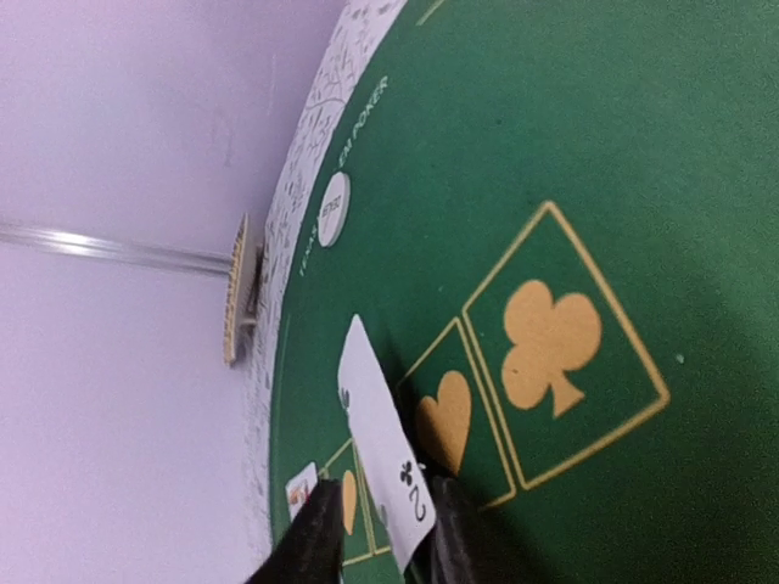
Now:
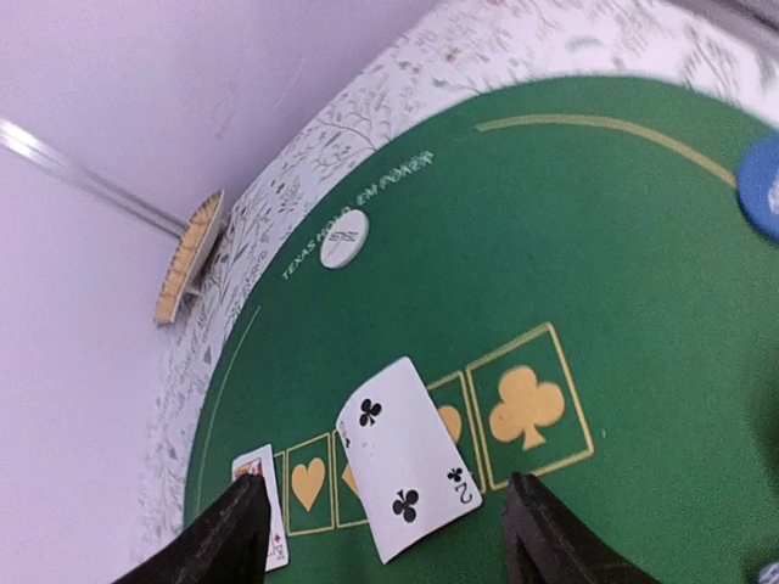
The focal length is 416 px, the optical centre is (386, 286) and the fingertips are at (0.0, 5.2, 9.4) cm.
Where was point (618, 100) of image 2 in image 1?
out of view
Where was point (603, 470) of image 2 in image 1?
[693, 430]
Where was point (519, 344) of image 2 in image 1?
[516, 248]
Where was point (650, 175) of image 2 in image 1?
out of view
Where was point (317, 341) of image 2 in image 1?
[329, 333]
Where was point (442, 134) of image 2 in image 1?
[391, 51]
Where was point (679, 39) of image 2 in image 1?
out of view
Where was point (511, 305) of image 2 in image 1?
[495, 198]
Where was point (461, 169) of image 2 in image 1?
[413, 73]
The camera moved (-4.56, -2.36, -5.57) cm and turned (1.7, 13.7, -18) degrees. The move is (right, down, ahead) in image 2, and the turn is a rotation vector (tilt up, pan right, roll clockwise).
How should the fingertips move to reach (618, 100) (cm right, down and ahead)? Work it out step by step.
In image 1: out of view, so can't triangulate
Estimated depth ≈ 17.3 cm
Right of the camera ≈ 11.8 cm
Down from the camera ≈ -9.4 cm
From the fingertips = (right, down, depth) - fingertips = (11.8, -9.4, 17.3) - (0.0, 5.2, 9.4) = (11.8, -14.6, 7.9) cm
If I closed now, would that point be between the fingertips? no
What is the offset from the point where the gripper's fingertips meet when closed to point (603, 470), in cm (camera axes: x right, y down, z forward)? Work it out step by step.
In image 1: (693, 430)
Lens distortion: too large to triangulate
Estimated depth ≈ 11.7 cm
Right of the camera ≈ 7.3 cm
Down from the camera ≈ 6.2 cm
From the fingertips = (right, down, depth) - fingertips = (7.3, 6.2, 11.7) - (0.0, 5.2, 9.4) = (7.3, 1.0, 2.3) cm
If I closed now, would that point be between the fingertips? no
